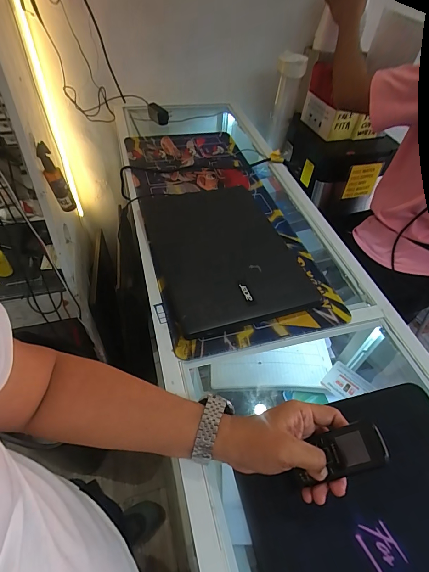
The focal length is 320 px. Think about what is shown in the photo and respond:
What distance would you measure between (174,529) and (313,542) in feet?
3.453

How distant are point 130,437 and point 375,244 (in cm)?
85.0

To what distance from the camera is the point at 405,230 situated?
2.846 ft

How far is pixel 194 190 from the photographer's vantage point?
73.0cm

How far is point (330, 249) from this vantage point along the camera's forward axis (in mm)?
681

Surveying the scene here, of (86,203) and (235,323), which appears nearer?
(235,323)

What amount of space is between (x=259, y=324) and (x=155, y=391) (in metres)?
0.202

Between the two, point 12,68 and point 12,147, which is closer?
point 12,68

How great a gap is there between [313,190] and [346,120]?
22.8 cm

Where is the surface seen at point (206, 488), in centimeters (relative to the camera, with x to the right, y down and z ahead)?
(-0.9, 23.1, 37.0)

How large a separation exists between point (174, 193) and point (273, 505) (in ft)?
1.931

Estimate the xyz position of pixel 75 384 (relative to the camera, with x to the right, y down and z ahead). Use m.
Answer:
(-0.159, 0.113, 0.370)

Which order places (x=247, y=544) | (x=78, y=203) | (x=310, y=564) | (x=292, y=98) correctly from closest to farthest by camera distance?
(x=310, y=564) < (x=247, y=544) < (x=292, y=98) < (x=78, y=203)

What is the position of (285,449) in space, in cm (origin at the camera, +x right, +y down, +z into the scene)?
(7.0, 16.1, 32.1)

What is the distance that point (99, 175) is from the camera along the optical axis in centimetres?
118.6

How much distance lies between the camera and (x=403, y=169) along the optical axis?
0.819m

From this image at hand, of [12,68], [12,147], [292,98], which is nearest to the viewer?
[12,68]

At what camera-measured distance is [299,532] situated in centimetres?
34.5

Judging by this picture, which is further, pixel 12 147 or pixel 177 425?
pixel 12 147

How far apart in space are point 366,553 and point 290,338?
0.265 metres

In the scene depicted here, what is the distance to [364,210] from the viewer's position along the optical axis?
1201 mm

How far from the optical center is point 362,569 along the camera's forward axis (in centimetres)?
33.4

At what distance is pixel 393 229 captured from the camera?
892mm
